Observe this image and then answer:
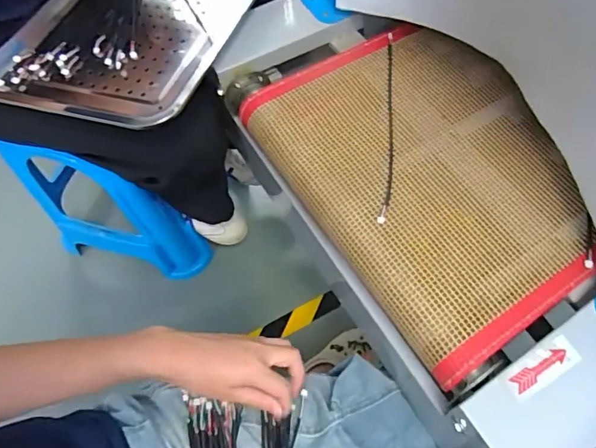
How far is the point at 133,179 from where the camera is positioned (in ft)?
2.253

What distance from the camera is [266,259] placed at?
1151 mm

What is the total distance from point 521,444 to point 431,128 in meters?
0.337

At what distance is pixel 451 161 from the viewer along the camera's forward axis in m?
0.512

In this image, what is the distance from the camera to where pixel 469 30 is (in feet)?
1.607

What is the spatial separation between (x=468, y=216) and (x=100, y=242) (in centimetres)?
84.2

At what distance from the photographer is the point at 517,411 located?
1.197 ft

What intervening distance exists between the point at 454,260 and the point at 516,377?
0.423 ft

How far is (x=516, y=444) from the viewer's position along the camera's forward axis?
0.354 metres

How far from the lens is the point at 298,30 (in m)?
0.606

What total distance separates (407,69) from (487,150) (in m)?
0.151

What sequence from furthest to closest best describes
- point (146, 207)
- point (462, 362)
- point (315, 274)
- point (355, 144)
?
1. point (315, 274)
2. point (146, 207)
3. point (355, 144)
4. point (462, 362)

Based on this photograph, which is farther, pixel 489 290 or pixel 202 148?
pixel 202 148

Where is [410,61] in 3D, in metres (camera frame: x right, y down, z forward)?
(0.142, -0.205, 0.570)

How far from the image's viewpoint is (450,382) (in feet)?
1.328

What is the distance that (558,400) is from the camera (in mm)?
364

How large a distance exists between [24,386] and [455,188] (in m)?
0.432

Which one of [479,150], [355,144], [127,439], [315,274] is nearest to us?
[127,439]

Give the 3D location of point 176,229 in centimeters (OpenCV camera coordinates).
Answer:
(-24.6, 1.0, 101.7)

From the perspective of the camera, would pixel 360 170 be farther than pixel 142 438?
Yes

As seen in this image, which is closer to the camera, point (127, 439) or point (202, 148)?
point (127, 439)

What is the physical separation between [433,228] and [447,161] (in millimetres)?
82

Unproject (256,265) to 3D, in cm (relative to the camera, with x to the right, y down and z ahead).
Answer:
(-9.4, 9.7, 115.4)
